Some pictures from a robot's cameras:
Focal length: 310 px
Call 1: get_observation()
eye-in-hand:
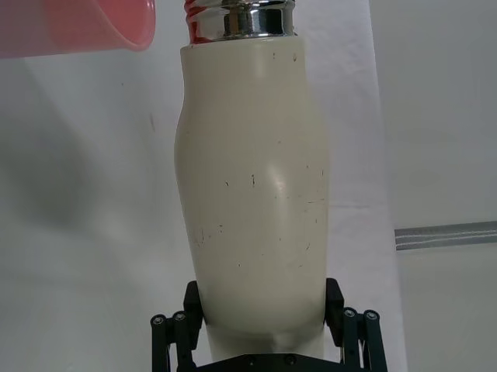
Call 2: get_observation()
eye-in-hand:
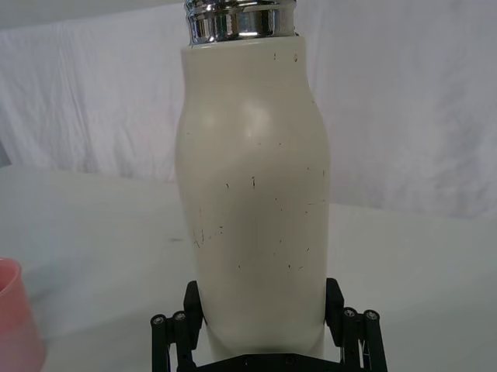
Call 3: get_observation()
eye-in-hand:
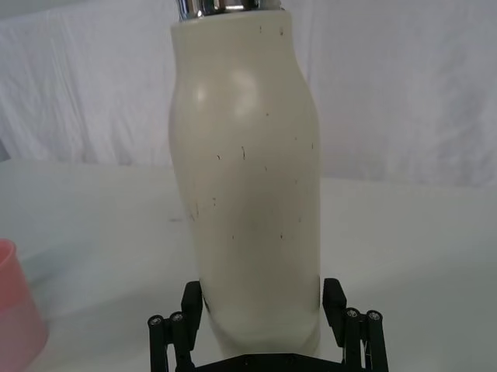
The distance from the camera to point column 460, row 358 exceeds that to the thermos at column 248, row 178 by 86 mm.
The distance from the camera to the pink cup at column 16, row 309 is 210 mm.
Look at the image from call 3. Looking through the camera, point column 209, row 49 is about 101 mm away.
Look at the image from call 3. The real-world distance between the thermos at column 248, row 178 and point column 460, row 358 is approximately 197 mm.
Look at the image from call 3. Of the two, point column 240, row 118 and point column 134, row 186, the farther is point column 134, row 186.
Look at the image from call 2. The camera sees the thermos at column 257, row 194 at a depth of 109 mm.
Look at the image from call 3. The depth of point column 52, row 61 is 659 mm.
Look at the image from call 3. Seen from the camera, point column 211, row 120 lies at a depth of 105 mm.
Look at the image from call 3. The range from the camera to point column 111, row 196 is 507 mm.
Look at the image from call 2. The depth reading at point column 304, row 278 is 132 mm.
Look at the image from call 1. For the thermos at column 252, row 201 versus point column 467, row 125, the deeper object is point column 467, row 125.
